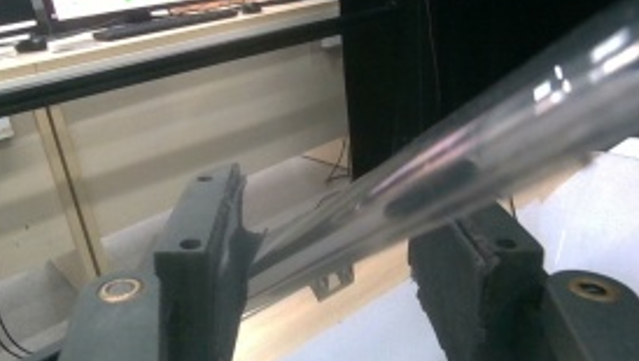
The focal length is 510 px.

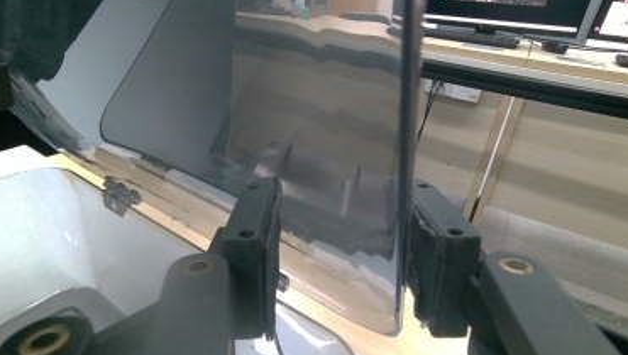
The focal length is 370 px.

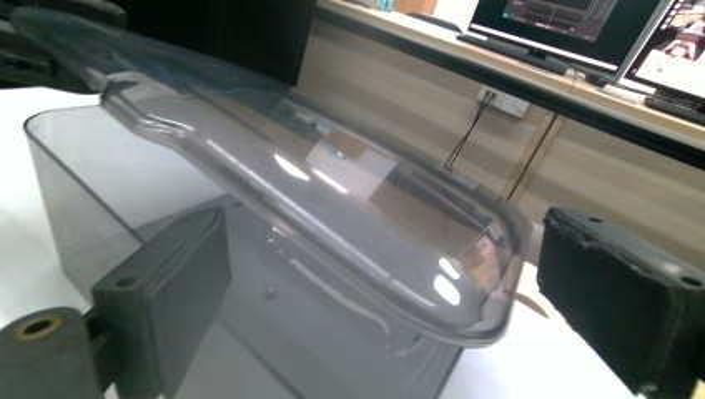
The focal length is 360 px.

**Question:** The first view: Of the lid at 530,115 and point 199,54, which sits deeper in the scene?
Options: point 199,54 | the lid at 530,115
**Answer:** point 199,54

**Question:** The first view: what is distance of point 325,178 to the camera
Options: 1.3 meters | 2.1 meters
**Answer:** 2.1 meters

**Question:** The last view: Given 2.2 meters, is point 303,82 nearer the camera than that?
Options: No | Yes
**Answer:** Yes

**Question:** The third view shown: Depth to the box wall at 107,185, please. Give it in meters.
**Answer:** 0.2 meters.

